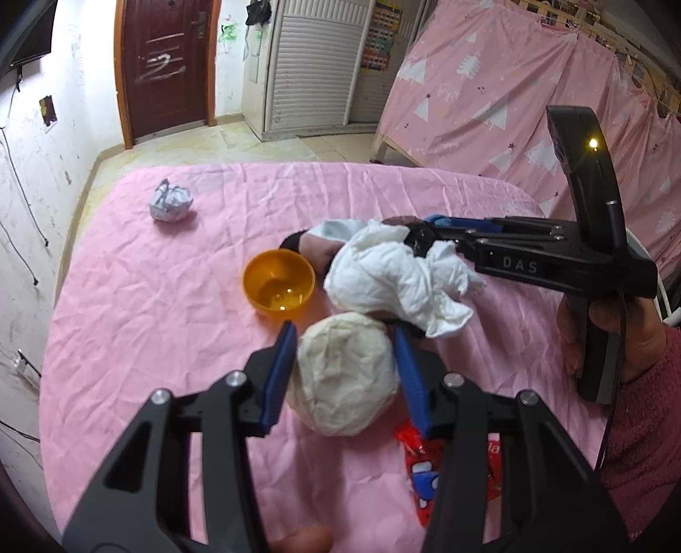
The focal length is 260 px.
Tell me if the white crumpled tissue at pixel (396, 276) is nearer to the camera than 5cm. No.
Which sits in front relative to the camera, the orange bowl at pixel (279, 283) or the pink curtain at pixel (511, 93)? The orange bowl.
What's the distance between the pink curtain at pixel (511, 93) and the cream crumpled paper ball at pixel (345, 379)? 155.8cm.
